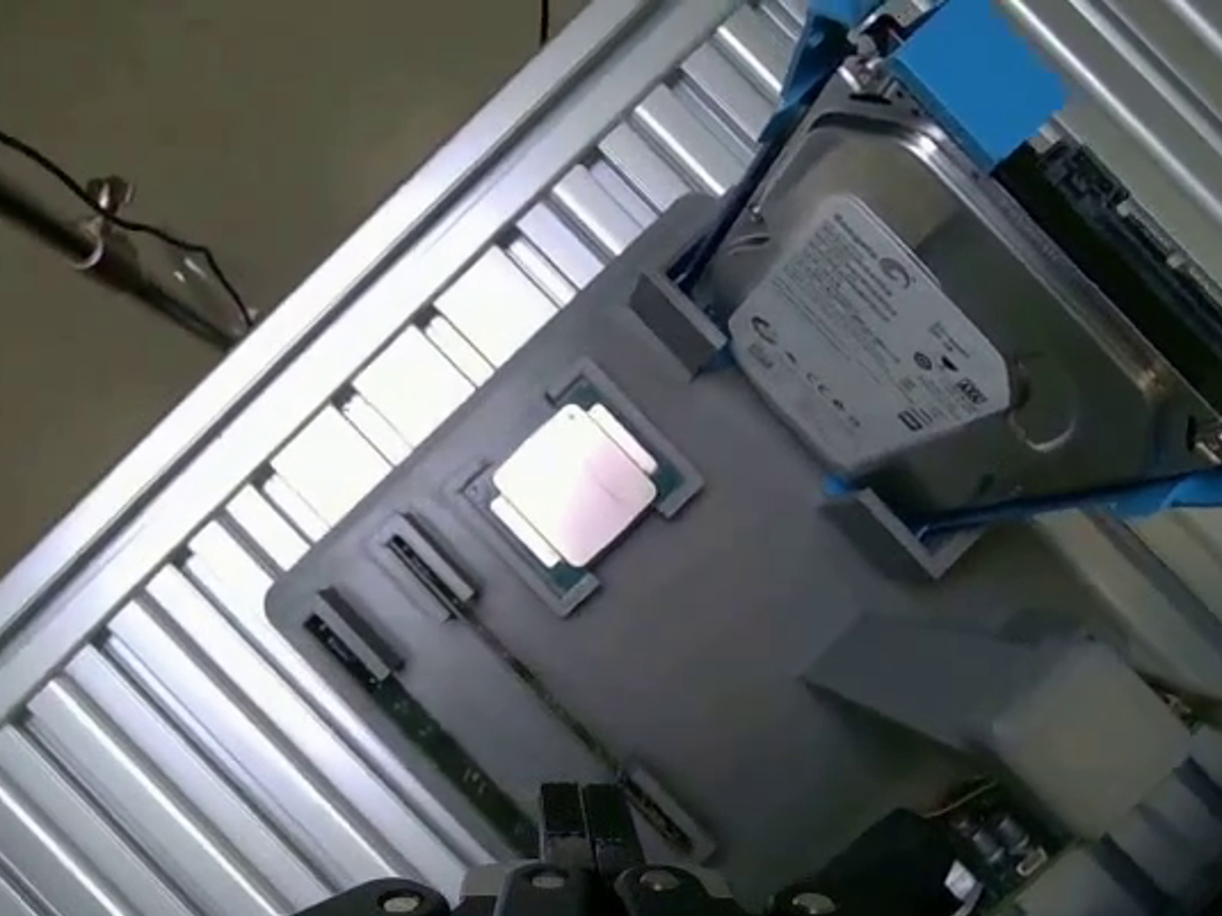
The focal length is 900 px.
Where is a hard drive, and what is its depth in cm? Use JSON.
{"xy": [896, 348], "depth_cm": 20.7}
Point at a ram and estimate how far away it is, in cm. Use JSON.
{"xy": [480, 706], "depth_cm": 30.1}
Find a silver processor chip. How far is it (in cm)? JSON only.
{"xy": [576, 485], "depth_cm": 28.7}
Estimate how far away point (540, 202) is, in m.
0.312
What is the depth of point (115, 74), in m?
1.198
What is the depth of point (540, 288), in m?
0.311
